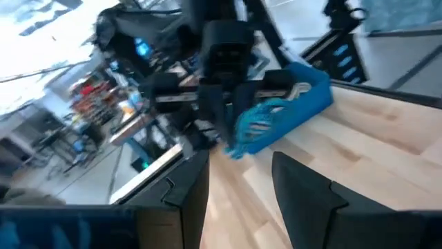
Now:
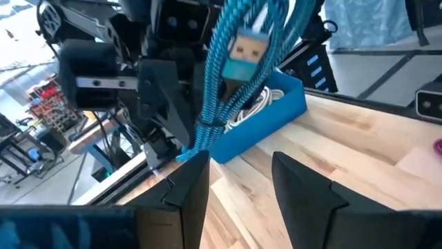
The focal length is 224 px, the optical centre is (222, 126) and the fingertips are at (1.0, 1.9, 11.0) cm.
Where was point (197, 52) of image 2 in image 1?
[239, 71]
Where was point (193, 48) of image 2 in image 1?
[235, 68]
